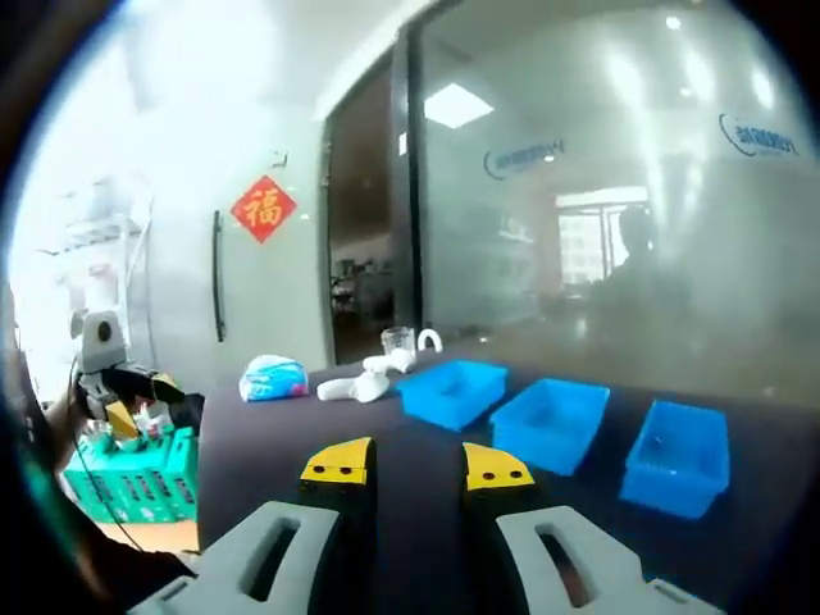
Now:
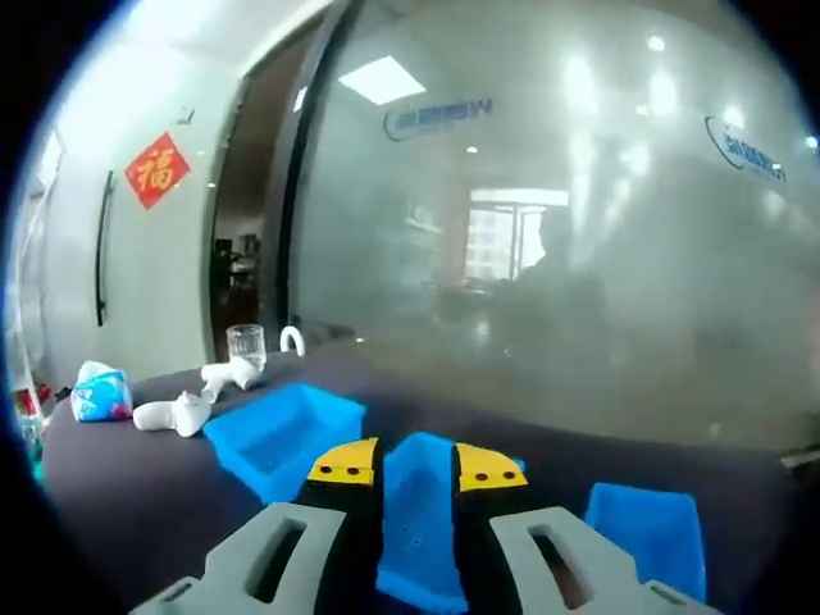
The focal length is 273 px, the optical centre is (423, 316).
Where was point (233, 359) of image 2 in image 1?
[393, 351]
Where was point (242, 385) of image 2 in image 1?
[403, 369]
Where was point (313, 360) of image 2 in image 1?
[451, 353]
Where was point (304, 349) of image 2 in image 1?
[441, 345]
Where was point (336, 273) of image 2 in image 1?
[465, 285]
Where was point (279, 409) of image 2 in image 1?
[445, 377]
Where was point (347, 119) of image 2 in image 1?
[452, 161]
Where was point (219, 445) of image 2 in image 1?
[407, 398]
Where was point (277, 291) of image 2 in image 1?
[413, 303]
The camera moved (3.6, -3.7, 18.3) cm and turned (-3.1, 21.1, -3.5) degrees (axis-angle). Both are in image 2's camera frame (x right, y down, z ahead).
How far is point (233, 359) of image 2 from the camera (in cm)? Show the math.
Match in image 1: (393, 351)
Lens distortion: too large to triangulate
Estimated depth ~ 39.0 cm
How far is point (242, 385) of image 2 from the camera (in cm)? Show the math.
Match in image 1: (403, 369)
Lens distortion: too large to triangulate
Estimated depth ~ 38.5 cm
